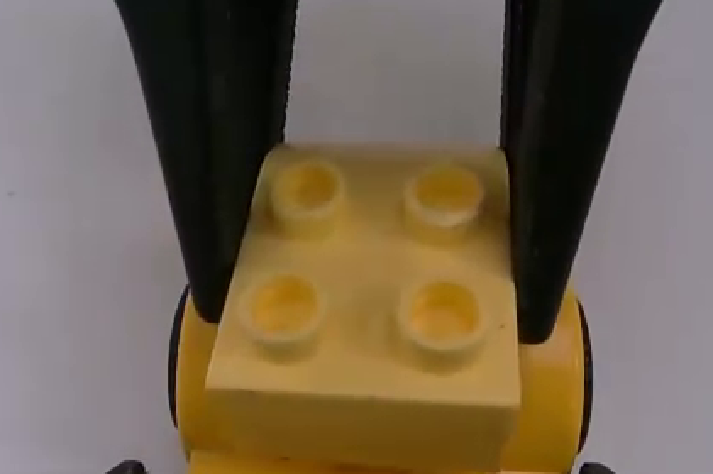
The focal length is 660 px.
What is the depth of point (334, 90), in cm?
16.8
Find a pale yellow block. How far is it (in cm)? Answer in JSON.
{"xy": [315, 378], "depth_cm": 7.2}
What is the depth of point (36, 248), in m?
0.139
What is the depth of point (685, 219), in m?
0.143
